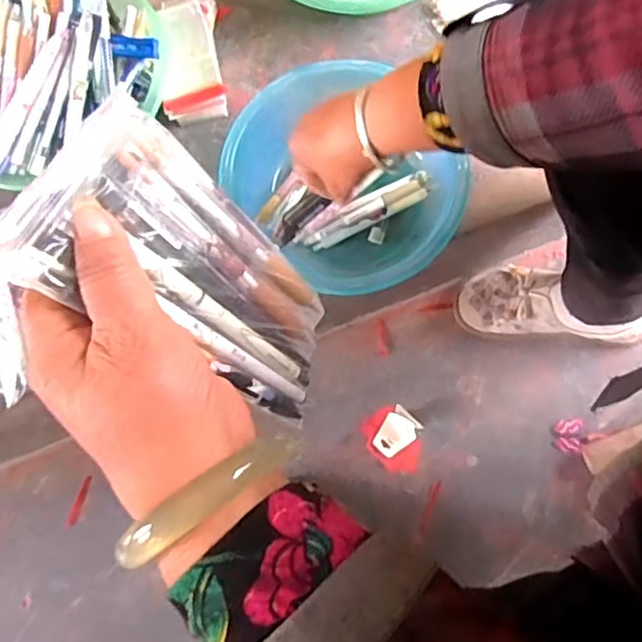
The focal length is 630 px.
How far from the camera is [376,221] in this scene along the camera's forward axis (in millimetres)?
611

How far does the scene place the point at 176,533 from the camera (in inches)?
9.25

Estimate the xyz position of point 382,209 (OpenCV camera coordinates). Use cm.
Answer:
(6.3, -11.1, 60.8)

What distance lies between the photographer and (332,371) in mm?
792

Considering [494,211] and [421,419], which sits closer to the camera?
[494,211]

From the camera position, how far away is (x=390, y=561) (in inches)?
9.93

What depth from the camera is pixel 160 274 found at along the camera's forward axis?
0.282 m

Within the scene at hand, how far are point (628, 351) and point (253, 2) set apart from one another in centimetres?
60.6

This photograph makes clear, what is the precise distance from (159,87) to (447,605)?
0.572 meters

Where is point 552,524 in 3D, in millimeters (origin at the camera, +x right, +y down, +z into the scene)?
(272, 235, 721)

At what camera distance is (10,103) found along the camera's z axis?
590 mm

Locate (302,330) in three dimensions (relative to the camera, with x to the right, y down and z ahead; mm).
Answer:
(-8, 4, 338)

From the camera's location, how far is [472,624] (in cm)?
25.3

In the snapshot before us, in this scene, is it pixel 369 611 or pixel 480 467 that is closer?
pixel 369 611

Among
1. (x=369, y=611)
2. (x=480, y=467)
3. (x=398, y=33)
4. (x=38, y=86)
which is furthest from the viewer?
(x=480, y=467)

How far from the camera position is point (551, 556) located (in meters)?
0.711

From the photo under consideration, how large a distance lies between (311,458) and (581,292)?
1.231 ft

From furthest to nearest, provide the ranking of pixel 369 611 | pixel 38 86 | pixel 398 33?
pixel 398 33 → pixel 38 86 → pixel 369 611

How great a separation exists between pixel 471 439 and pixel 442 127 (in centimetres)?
47.6

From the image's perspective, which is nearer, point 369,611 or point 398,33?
point 369,611

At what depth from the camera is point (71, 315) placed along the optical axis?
0.259 m

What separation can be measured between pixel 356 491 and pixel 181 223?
543mm

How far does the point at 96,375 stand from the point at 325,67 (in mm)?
435
